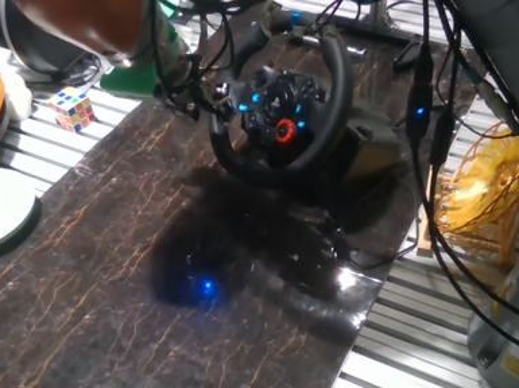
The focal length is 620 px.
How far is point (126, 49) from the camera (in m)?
0.72
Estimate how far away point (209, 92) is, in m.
0.91
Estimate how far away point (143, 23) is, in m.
0.71
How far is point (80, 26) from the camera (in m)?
0.65
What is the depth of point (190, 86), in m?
0.87
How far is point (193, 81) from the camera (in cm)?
87.0
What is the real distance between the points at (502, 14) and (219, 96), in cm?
51.4
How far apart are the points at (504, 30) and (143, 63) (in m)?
0.46
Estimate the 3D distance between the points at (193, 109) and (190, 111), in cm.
0.9
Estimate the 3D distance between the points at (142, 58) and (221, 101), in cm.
17.0
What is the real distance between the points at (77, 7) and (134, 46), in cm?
10.7
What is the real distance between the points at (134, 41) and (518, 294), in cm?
52.7
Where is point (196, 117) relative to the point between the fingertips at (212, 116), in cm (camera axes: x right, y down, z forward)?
-2.7, 0.2, 0.3
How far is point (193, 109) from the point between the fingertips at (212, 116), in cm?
3.2
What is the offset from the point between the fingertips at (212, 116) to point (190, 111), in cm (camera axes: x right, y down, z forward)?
-3.3, -0.5, -1.7
